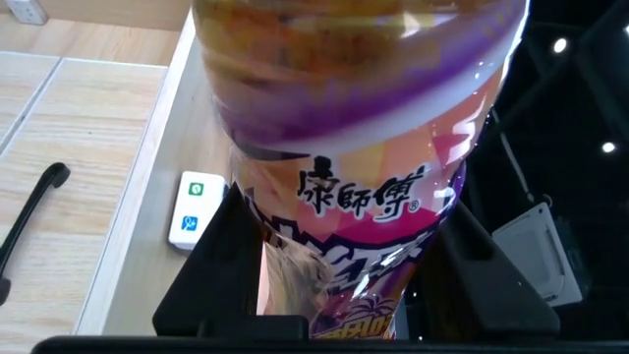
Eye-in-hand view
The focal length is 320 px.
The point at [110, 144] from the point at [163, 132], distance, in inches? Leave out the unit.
1.9
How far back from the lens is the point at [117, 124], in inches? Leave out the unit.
12.4
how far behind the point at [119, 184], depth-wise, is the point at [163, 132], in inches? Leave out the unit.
2.0
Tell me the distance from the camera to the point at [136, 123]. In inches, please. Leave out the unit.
12.4
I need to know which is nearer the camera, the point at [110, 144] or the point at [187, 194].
point at [110, 144]
